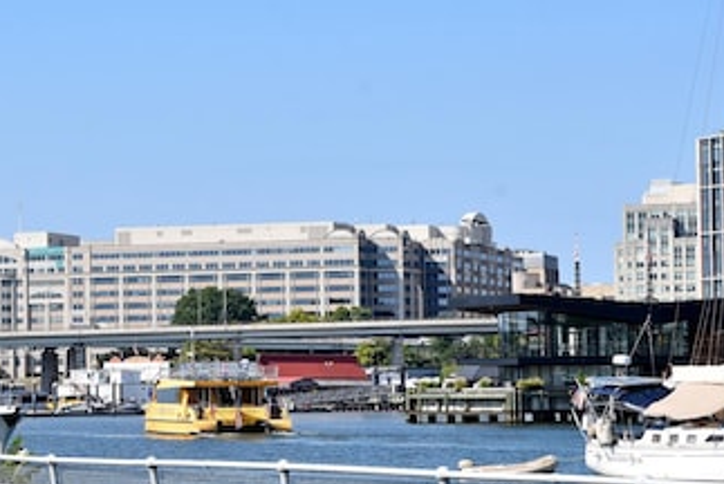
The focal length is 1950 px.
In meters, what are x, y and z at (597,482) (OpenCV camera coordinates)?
(1.98, 2.03, 16.47)

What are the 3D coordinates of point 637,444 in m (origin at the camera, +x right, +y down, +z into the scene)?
(8.28, 6.10, 58.96)

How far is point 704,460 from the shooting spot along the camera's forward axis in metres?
55.9

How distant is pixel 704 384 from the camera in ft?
209

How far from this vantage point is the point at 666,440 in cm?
5850

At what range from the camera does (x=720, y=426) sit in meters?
65.9

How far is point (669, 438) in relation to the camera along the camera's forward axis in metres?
58.6

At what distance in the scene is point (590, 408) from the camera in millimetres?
67985

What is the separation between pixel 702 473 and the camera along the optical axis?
182 ft

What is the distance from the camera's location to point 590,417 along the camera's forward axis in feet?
224

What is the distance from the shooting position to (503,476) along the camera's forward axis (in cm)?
1643
